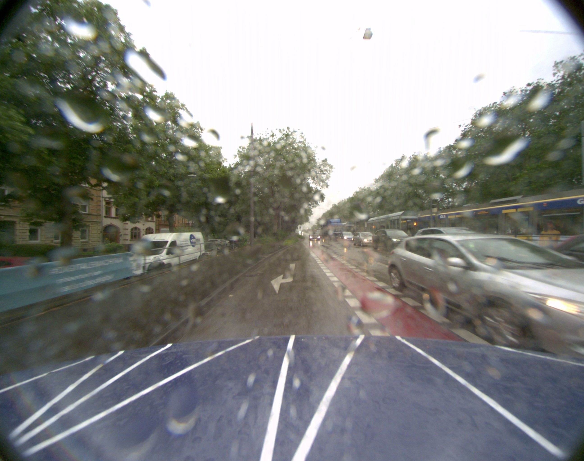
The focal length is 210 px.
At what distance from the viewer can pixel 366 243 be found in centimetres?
1943

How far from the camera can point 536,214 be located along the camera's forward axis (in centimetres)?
1031

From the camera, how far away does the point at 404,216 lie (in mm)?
18311

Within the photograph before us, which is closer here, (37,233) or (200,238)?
(200,238)

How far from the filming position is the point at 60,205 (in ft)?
45.7

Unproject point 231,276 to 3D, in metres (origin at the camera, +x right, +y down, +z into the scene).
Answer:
(-2.23, 1.58, 7.45)

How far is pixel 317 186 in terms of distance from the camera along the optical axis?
38.4 m

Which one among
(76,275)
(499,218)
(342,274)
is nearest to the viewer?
(76,275)

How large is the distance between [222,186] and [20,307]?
2242 centimetres

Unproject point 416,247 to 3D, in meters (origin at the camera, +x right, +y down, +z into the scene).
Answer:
(2.84, 0.34, 4.72)

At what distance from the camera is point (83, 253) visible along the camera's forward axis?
24.7m

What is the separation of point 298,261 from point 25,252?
22.0m

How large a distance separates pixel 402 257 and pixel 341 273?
358cm

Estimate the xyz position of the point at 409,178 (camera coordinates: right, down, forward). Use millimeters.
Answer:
(25404, -11829, 44888)

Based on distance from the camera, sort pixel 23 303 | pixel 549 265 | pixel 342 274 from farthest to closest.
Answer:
1. pixel 342 274
2. pixel 23 303
3. pixel 549 265

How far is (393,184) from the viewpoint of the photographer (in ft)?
160

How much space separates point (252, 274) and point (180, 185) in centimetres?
1735

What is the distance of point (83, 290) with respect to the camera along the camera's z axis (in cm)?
457

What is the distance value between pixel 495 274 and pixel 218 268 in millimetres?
8744

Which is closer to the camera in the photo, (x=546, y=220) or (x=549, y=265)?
(x=549, y=265)

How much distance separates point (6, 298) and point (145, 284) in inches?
114

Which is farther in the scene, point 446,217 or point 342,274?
point 446,217

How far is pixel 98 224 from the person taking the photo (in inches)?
1109
